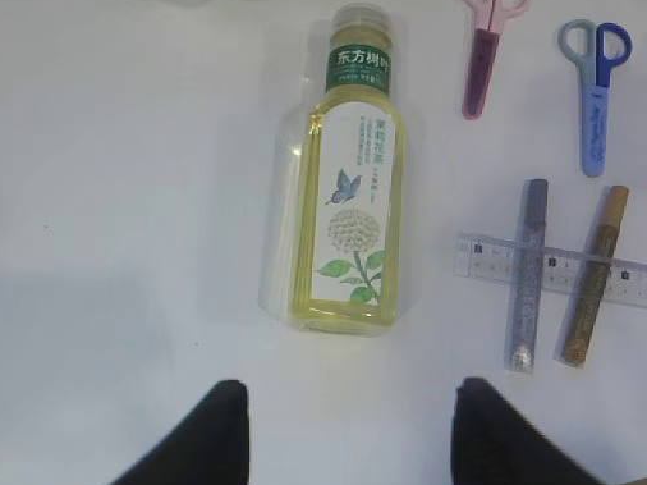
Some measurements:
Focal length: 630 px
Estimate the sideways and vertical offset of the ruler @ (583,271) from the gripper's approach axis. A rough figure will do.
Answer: right: 16 cm and down: 8 cm
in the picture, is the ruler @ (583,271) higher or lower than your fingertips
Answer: higher
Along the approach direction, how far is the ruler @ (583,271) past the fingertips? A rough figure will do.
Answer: 28 cm
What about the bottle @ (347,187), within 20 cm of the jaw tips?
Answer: no
